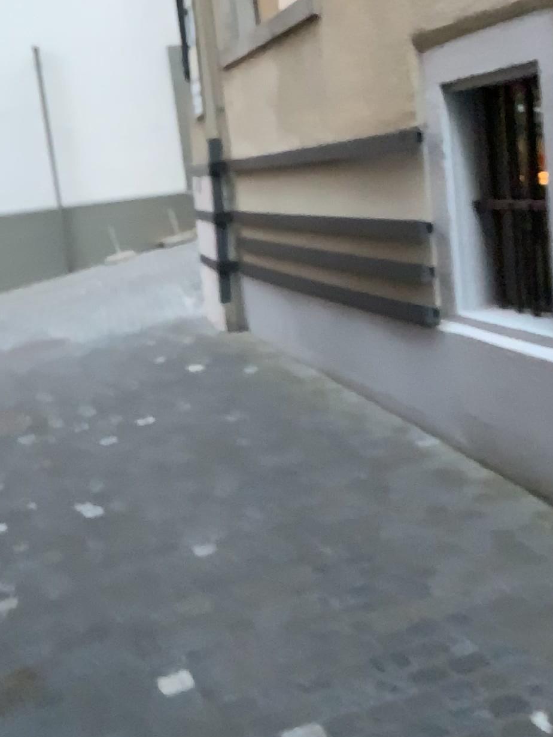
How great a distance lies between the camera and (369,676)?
2.53 metres

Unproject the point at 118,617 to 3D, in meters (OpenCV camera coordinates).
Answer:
(-0.50, 0.79, 3.06)

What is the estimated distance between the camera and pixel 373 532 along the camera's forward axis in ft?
11.1

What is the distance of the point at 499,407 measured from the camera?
12.0 ft

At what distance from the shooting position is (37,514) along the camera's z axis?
410cm

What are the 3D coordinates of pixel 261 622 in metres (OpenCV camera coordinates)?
(-0.04, 0.76, 2.90)

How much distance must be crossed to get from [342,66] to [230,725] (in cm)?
318

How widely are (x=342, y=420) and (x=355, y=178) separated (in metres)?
1.19

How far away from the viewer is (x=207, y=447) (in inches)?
182

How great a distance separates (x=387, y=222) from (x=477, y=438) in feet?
3.68

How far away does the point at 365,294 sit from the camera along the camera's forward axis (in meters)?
4.83

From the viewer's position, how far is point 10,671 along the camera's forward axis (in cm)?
283

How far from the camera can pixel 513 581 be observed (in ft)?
9.45

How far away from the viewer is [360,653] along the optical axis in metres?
2.64

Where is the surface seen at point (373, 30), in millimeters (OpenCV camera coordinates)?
(418, -1452, 4120)
